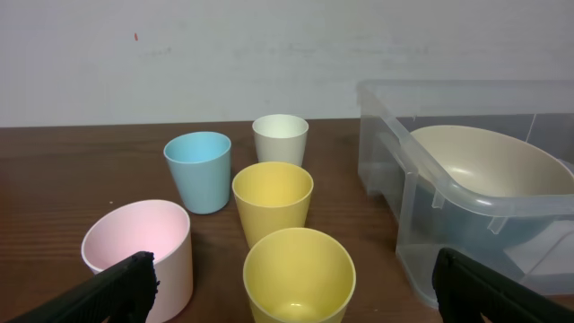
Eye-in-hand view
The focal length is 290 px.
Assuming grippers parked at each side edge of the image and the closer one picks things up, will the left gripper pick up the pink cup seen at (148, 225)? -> Yes.
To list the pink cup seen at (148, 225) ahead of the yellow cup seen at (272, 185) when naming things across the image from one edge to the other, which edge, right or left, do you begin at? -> Left.
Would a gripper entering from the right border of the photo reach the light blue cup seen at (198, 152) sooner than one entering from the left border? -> No.
